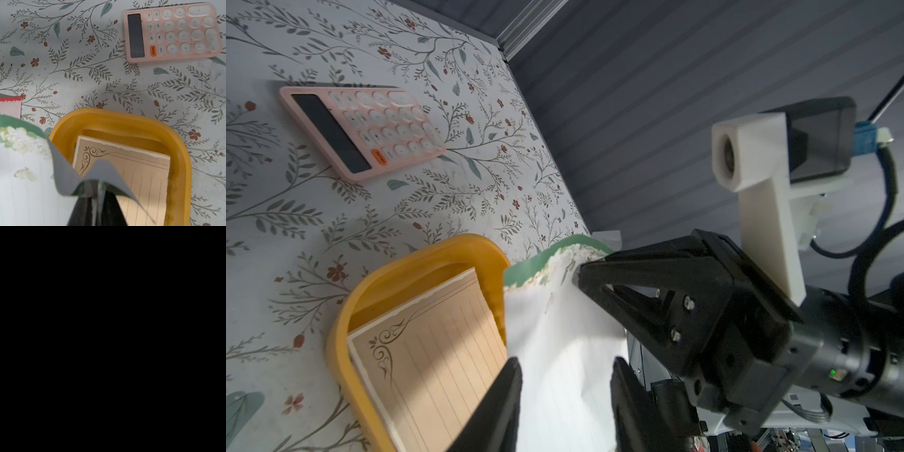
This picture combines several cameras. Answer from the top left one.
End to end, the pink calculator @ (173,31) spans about 0.144 m.
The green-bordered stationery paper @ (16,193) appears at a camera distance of 0.117 m.
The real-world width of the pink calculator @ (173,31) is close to 0.087 m.
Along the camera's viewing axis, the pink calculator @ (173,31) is 0.304 m out.
